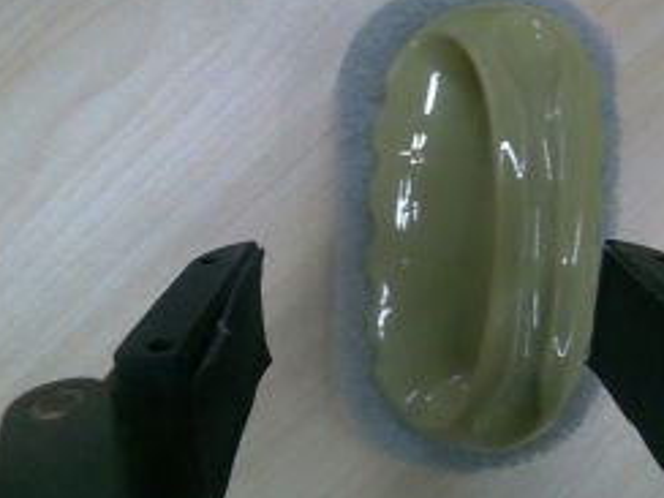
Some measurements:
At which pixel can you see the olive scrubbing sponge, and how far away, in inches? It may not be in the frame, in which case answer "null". 477,221, 5 inches
